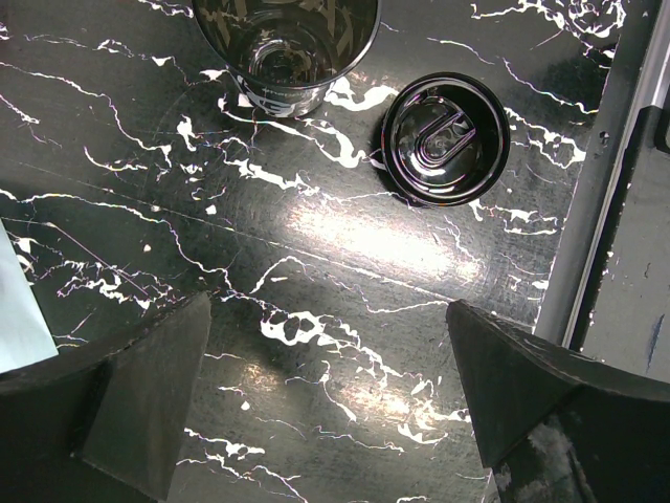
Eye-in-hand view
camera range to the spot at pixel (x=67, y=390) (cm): 6.8
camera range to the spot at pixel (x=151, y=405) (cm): 10.0
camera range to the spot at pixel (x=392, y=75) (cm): 29.1
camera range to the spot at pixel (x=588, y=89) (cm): 31.6
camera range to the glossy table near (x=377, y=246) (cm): 29.3
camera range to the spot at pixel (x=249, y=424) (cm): 28.3
